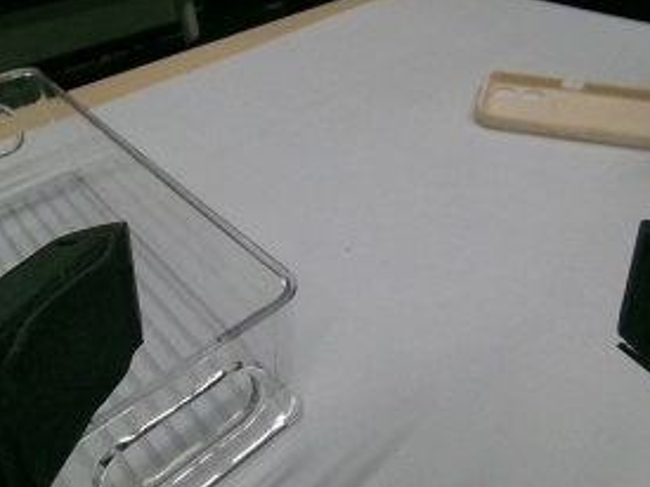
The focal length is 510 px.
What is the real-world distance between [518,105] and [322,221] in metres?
0.209

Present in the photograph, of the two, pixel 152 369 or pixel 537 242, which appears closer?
pixel 152 369

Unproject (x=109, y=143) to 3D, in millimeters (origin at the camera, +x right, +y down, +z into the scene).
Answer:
(-105, -49, 255)

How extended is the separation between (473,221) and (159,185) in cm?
17.7

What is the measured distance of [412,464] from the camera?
194mm

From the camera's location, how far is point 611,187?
0.316 metres

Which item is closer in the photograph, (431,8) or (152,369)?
(152,369)

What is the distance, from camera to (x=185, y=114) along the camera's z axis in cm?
41.4

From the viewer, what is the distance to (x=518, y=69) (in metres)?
0.452

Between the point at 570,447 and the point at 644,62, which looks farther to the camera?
the point at 644,62

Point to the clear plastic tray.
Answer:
[183,289]

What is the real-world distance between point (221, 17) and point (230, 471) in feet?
7.838

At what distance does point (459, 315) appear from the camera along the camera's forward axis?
0.247 metres

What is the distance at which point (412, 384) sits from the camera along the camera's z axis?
0.220 metres

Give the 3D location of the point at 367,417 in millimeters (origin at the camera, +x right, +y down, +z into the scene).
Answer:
(18, 71, 210)

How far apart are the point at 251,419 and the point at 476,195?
0.193m

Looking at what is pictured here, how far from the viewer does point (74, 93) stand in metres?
0.498

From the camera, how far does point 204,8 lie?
221.9 centimetres
